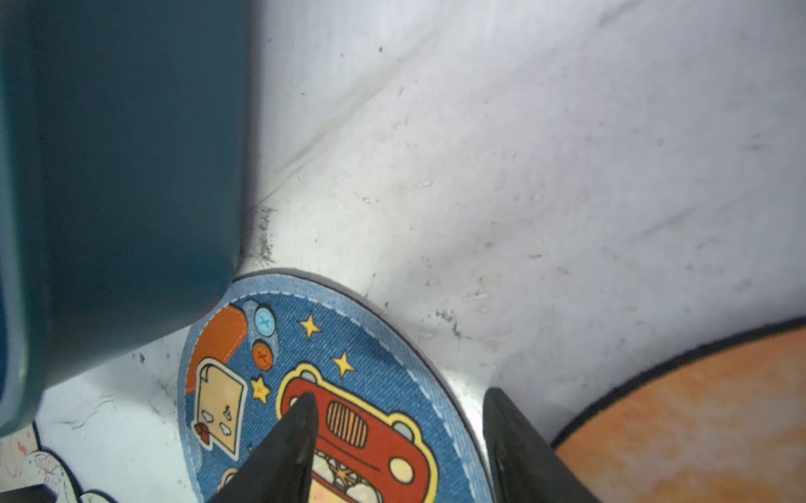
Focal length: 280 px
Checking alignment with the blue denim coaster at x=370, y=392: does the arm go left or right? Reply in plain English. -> Measured against the claw, the blue denim coaster at x=370, y=392 lies left.
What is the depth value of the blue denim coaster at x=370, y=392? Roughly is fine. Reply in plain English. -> The depth at the blue denim coaster at x=370, y=392 is 12 centimeters.
